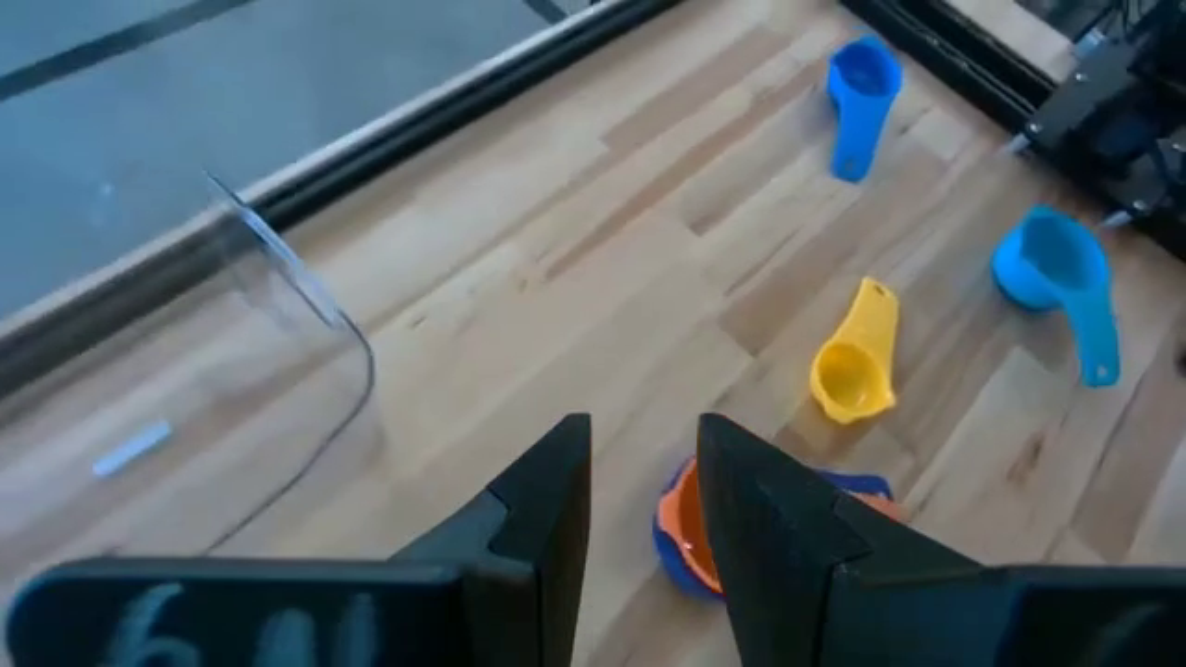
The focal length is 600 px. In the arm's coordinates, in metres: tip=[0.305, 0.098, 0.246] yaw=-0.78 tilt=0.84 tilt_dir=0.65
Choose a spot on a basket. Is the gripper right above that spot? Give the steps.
Basket: at (327, 319)
Spot straight below the gripper: (544, 581)
Gap right in the picture ≈ -0.144 m
Gap up in the picture ≈ 0.151 m
Picture right, in the arm's axes = (cos(yaw), sin(yaw)) = (cos(-0.78), sin(-0.78)) = (0.711, -0.703)
Picture up, in the arm's axes = (-sin(yaw), cos(yaw)) = (0.703, 0.711)
Move = gap right · picture right + gap up · picture up = -0.144 · (0.711, -0.703) + 0.151 · (0.703, 0.711) = (0.004, 0.209) m
Goal = tip + move = (0.305, 0.098) + (0.004, 0.209) = (0.309, 0.307) m
Distance to move = √(0.004² + 0.209²) = 0.209 m
Lined up (within 0.02 m)? 0.209 ≥ 0.02, so no
